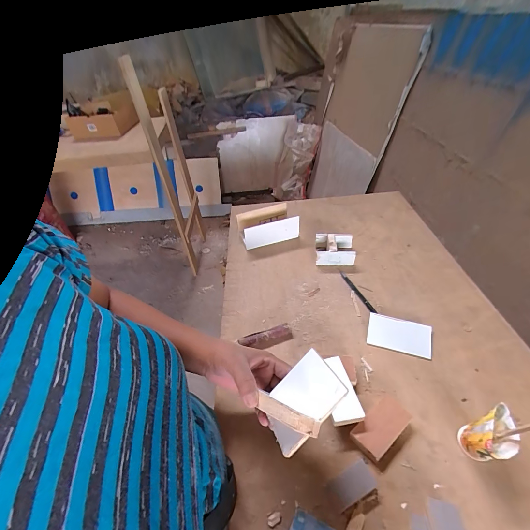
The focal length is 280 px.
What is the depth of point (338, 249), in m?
0.636
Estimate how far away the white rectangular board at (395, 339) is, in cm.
50.1
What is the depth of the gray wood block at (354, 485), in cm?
35.0
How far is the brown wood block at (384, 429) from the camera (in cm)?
39.2
